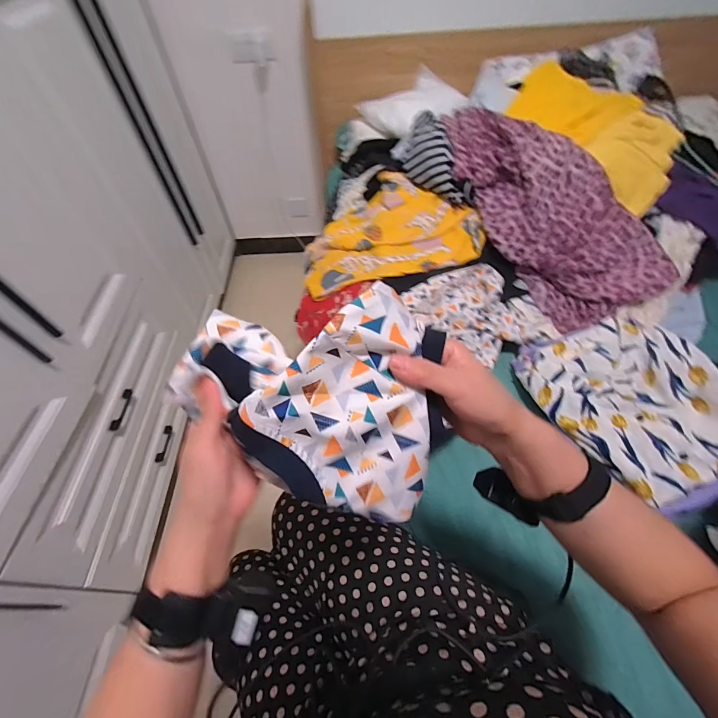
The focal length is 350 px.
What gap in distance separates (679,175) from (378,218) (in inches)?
25.38

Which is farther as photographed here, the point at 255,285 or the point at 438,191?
the point at 255,285

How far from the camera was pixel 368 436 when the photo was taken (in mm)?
275

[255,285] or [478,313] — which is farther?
[255,285]

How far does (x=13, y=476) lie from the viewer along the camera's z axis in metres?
0.61

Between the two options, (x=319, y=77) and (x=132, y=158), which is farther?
(x=319, y=77)

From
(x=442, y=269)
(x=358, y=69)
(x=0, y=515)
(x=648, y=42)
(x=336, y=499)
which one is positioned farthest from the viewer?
(x=358, y=69)

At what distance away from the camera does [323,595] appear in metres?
0.50

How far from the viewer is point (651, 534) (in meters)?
0.27

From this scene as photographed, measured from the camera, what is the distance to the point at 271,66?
1273mm

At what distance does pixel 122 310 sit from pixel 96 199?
10.72 inches

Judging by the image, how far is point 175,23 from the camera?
1.33 m

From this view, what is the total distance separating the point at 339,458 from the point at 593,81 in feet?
4.24

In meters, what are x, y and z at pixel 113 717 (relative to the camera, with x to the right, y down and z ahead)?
(-0.168, 0.246, 0.240)

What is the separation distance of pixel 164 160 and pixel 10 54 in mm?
468

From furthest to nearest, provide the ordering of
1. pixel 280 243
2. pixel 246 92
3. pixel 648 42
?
pixel 280 243 > pixel 246 92 > pixel 648 42

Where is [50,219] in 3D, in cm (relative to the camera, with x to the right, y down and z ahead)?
(-62.8, -28.4, 71.5)

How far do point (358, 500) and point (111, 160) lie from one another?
3.628 feet

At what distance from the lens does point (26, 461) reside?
0.63 metres

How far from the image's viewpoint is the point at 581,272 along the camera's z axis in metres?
0.74

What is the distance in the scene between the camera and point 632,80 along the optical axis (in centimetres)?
96.5

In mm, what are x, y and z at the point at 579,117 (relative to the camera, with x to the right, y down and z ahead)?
(502, -551, 800)

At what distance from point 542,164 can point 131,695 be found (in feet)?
3.23
